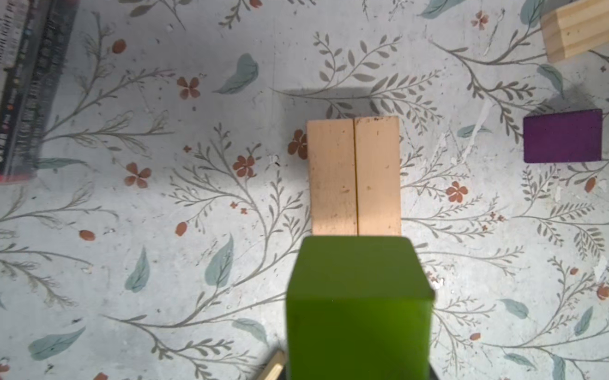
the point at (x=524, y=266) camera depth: 20 centimeters
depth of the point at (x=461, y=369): 21 centimeters
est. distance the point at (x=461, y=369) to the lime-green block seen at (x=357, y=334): 21 centimeters
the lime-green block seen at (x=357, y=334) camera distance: 6 centimeters
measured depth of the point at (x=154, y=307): 20 centimeters
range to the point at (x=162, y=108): 19 centimeters
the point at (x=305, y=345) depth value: 6 centimeters
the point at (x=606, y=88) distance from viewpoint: 18 centimeters
